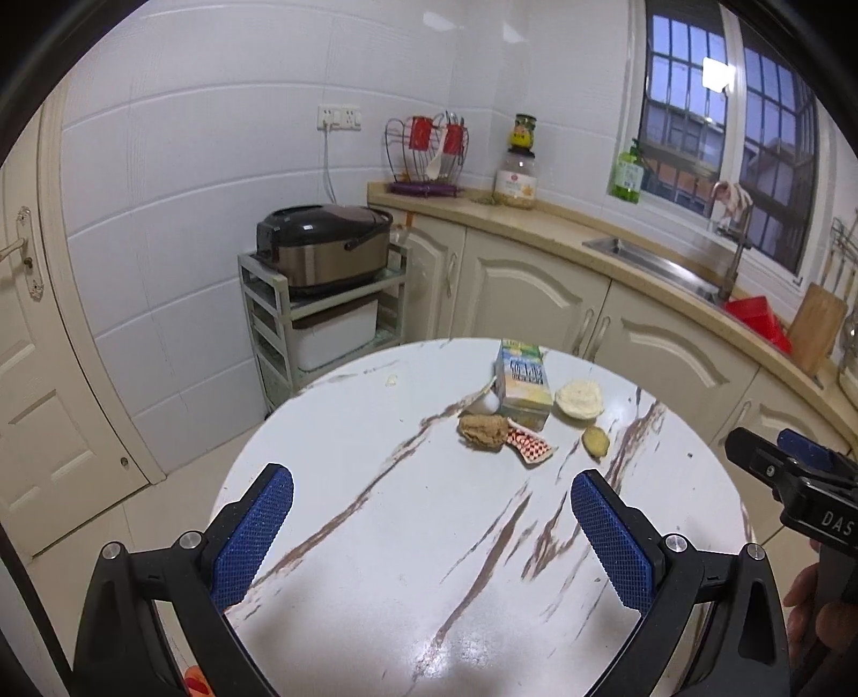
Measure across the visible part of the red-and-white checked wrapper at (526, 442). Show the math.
Actual span ≈ 5.0 cm
Edges: (510, 426), (544, 460)
Apparent span = √((544 - 510)² + (460 - 426)²) = 48 px
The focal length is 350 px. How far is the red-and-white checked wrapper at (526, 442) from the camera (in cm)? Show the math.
Depth = focal length × actual span / apparent span = 350 × 5.0 / 48 = 36.5 cm
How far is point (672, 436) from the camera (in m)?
0.38
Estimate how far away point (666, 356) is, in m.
0.72
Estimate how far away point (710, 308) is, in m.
0.62
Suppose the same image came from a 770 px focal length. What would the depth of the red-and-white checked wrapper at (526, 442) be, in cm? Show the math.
Depth = focal length × actual span / apparent span = 770 × 5.0 / 48 = 80.2 cm
